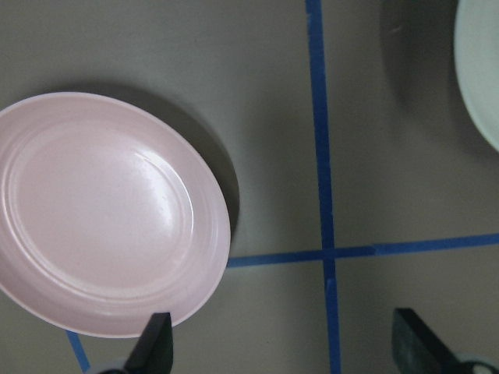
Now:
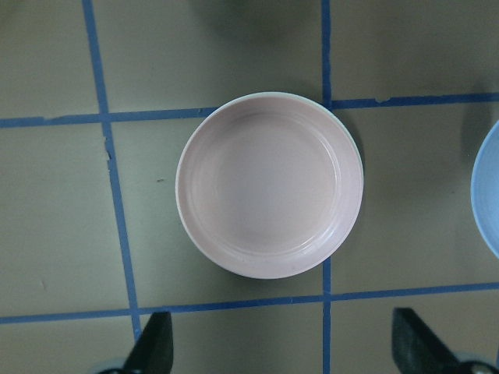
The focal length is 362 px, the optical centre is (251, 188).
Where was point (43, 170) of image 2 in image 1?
out of view
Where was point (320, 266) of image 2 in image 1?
out of view
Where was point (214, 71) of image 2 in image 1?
out of view
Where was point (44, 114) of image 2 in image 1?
out of view
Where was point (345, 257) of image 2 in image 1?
out of view
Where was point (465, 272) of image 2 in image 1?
out of view
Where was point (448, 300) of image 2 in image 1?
out of view
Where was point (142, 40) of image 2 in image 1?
out of view
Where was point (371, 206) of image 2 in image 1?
out of view
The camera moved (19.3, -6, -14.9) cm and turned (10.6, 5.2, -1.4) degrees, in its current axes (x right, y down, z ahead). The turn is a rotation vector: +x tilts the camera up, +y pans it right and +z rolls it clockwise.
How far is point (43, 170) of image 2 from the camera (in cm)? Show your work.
Match in image 1: out of view, so can't triangulate
Depth by eye ≈ 39.2 cm
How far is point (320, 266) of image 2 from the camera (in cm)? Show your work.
Match in image 1: out of view, so can't triangulate
Depth by eye ≈ 43.3 cm
